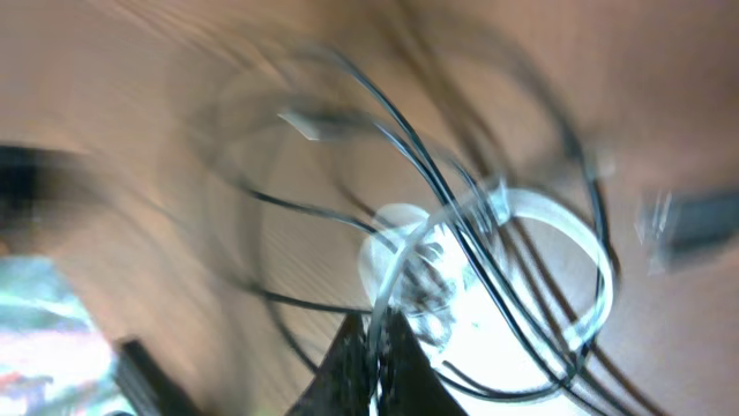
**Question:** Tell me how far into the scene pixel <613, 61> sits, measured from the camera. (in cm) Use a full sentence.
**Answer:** The camera sees pixel <613, 61> at a depth of 18.5 cm.

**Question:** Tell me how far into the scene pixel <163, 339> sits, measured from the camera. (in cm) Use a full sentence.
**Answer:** The camera sees pixel <163, 339> at a depth of 45.9 cm.

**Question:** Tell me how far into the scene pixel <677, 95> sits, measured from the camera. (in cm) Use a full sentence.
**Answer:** The camera sees pixel <677, 95> at a depth of 17.2 cm.

